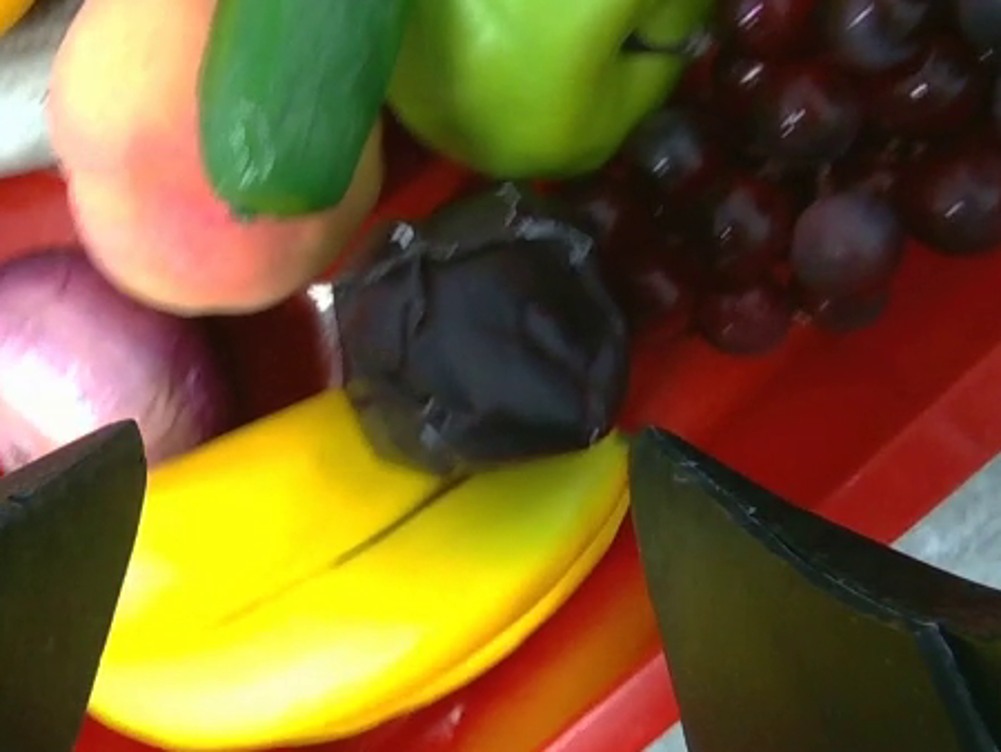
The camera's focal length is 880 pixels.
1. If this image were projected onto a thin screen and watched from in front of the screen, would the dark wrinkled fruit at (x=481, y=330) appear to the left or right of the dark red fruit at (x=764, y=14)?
Left
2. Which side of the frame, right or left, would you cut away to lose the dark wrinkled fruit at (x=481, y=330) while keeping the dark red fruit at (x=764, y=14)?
Left
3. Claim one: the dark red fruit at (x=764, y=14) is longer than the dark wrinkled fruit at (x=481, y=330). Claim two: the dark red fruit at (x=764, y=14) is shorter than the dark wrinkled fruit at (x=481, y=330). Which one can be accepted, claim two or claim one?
Claim two
